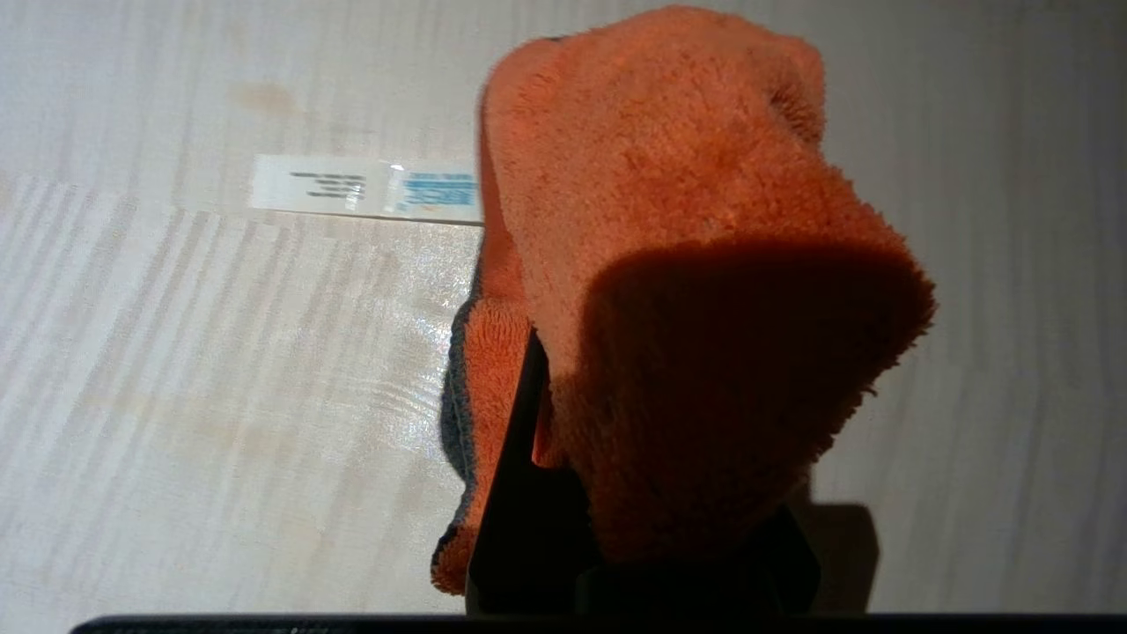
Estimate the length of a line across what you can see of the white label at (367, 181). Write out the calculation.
True size ≈ 2.1 cm
Edge pixels: (364, 217), (369, 160)
Apparent size = sqrt((369 - 364)^2 + (217 - 160)^2) = 57 px
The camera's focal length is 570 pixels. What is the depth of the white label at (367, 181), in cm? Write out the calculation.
Distance = focal length * true size / apparent size = 570 * 2.1 / 57 = 21.0 cm
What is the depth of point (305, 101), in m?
0.207
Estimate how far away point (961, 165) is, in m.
0.197
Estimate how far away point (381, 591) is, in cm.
18.4
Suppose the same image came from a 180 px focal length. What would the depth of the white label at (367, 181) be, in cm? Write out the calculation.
Distance = focal length * true size / apparent size = 180 * 2.1 / 57 = 6.6 cm
